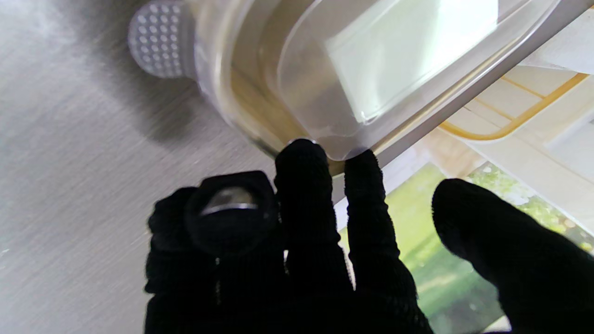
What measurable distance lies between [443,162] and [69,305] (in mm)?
411

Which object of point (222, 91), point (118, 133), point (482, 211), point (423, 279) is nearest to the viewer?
point (222, 91)

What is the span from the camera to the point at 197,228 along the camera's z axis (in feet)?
0.24

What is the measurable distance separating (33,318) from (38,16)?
0.742ft

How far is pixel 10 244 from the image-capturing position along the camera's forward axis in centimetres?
12.5

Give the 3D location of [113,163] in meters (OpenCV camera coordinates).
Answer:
(-0.094, 0.000, 0.125)

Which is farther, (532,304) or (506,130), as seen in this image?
(506,130)

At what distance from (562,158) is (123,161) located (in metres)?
0.42

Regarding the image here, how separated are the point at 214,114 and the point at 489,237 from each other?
0.433 ft

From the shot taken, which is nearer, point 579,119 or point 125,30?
point 125,30

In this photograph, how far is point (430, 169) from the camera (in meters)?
0.34

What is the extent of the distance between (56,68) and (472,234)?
15.3 centimetres

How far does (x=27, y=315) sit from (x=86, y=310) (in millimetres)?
43

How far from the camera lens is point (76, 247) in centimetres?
15.3

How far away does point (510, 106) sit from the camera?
0.34 metres

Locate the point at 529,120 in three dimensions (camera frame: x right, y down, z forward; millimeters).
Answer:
(294, -57, 324)

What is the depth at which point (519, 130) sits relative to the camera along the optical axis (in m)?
0.32

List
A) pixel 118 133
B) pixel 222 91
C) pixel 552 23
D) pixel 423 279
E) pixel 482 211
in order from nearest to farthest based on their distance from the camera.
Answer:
1. pixel 222 91
2. pixel 482 211
3. pixel 118 133
4. pixel 423 279
5. pixel 552 23

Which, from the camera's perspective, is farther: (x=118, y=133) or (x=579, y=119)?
(x=579, y=119)

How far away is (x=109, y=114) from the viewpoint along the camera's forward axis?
0.348ft

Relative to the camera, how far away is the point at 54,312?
19.0 cm

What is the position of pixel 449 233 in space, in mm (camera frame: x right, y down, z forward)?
(56, 26, 96)

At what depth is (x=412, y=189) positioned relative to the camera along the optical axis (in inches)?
13.02
